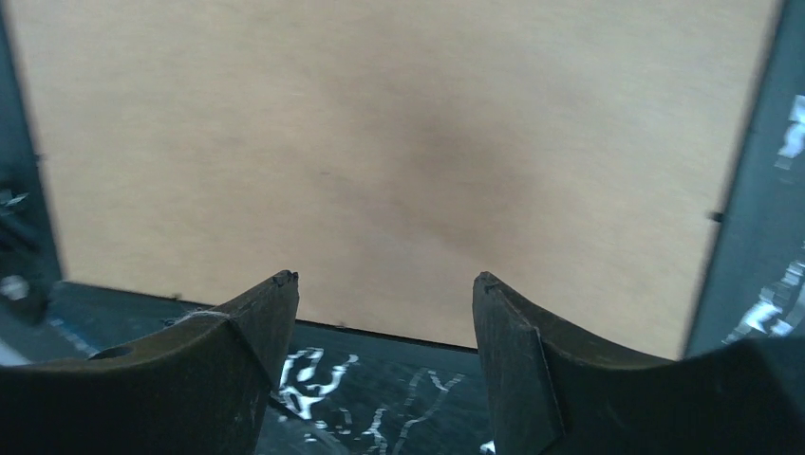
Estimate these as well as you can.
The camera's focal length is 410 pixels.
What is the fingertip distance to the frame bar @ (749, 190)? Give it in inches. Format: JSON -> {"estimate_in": 7.2}
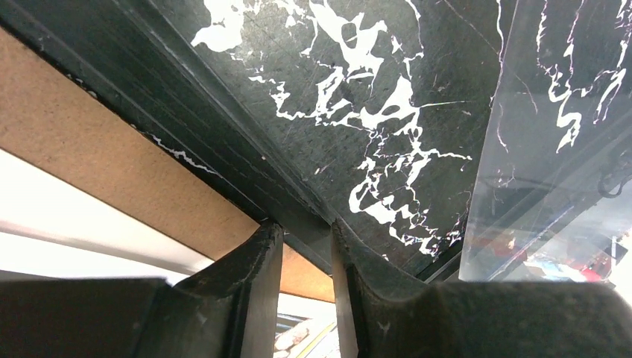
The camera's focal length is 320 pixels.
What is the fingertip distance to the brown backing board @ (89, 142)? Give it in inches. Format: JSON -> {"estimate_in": 3.5}
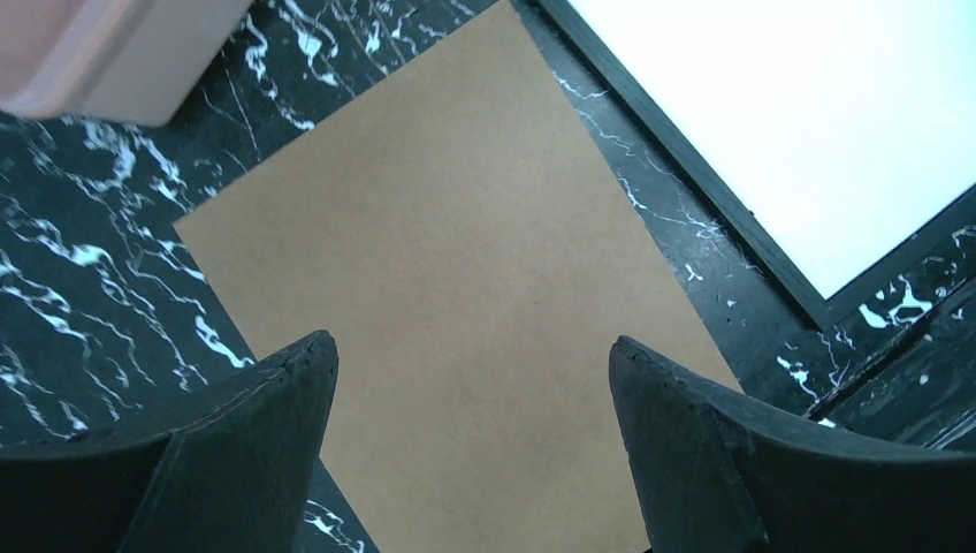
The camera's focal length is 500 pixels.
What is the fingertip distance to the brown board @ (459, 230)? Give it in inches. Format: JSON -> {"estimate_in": 8.8}
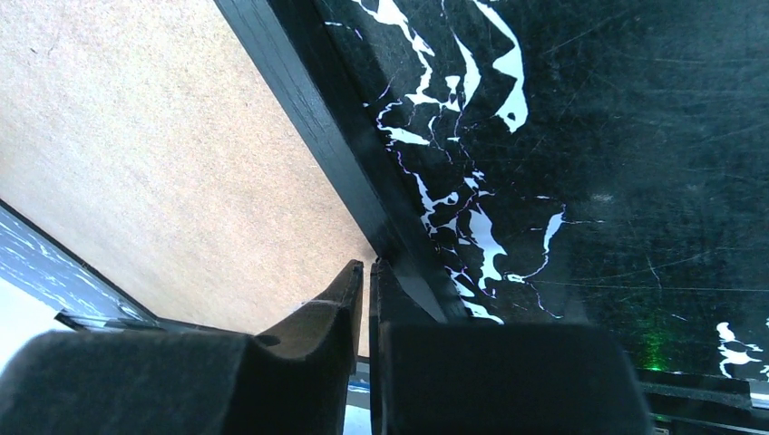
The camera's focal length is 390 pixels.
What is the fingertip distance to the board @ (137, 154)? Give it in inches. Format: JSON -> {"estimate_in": 4.3}
